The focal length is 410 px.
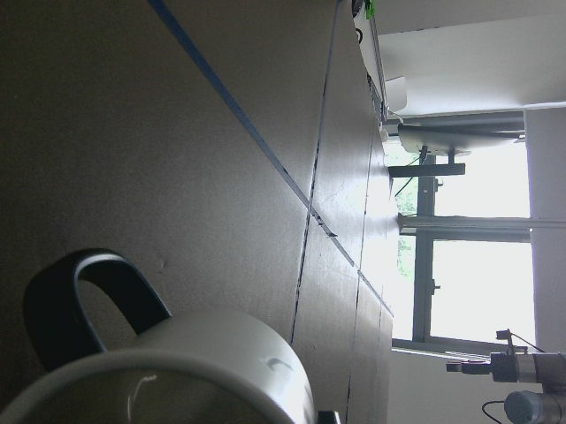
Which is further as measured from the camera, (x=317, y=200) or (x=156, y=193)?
(x=317, y=200)

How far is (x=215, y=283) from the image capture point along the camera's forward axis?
12.03 inches

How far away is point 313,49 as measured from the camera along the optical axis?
51.4 cm

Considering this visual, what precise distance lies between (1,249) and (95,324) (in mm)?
58

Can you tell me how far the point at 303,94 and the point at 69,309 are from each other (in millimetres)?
412

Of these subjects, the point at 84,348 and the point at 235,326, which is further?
the point at 235,326

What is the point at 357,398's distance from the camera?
834 mm

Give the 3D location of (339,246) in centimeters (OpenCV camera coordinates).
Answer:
(9.1, 5.2, 66.3)

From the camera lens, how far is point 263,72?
37.6 centimetres

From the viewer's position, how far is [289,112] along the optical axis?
441 millimetres

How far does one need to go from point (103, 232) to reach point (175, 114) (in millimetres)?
91

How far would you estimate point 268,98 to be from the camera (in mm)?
388

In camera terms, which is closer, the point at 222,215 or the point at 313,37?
the point at 222,215

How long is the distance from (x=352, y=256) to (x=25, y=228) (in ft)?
2.113

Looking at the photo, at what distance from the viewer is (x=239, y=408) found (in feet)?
0.544

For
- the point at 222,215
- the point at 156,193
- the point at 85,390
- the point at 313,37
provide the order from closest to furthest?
the point at 85,390 < the point at 156,193 < the point at 222,215 < the point at 313,37

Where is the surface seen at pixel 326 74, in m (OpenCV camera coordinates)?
(0.061, -0.195, 0.574)

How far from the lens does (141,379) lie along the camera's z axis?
15.3 centimetres

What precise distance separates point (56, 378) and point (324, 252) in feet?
1.618

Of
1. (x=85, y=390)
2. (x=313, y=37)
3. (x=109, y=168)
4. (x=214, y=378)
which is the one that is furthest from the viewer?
(x=313, y=37)

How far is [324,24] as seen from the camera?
0.553 m

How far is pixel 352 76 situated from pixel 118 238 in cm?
60.7

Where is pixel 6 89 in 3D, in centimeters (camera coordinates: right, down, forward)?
(-10.6, -4.8, 15.7)
